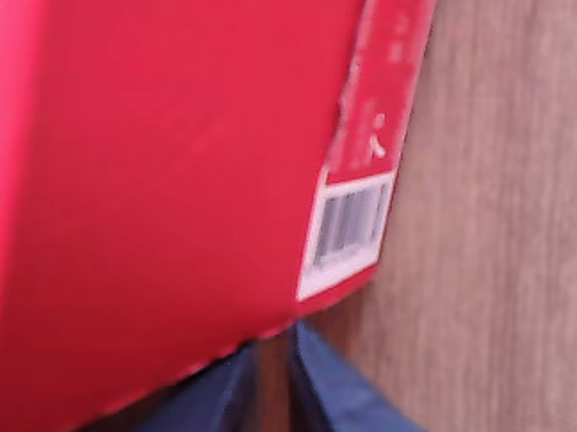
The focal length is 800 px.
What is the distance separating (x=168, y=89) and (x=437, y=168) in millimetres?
80

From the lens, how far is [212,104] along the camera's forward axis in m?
0.090

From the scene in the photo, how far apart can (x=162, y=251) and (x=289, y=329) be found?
0.133 feet

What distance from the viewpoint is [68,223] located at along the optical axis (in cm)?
7.6

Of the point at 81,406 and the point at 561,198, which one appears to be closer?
the point at 81,406

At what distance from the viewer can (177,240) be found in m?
0.093

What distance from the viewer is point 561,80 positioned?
0.457 ft

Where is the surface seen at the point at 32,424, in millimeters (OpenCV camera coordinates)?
(-26, 21, 81)

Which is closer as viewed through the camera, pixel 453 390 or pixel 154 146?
pixel 154 146

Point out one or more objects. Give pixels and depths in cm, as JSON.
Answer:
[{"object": "red shoebox", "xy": [178, 86], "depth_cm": 8.4}]

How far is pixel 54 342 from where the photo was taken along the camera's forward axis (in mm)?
80

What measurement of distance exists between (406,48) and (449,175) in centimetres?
2.9

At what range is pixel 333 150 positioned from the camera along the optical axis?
0.119 meters

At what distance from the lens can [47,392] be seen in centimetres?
8.2

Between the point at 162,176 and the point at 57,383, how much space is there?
2.4 cm

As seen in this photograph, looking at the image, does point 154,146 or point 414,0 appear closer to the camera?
point 154,146

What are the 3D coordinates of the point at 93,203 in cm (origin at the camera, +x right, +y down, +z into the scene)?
(-1.9, -0.1, 7.8)

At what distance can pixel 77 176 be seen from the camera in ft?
0.247
